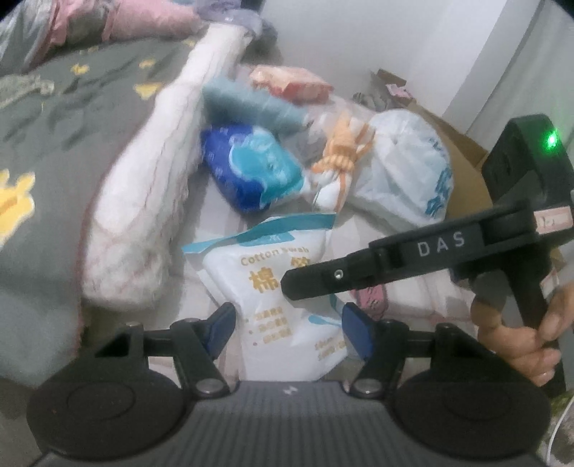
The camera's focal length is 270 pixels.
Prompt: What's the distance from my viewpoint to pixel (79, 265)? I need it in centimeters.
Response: About 12.1 centimeters.

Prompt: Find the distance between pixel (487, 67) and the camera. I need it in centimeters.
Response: Around 108.9 centimeters.

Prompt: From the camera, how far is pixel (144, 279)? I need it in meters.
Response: Close to 0.151 meters.

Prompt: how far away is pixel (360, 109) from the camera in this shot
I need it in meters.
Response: About 0.680 meters.

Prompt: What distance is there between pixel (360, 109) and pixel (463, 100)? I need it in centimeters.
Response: About 128.6 centimeters.

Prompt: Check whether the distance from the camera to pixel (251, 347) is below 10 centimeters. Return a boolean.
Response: False

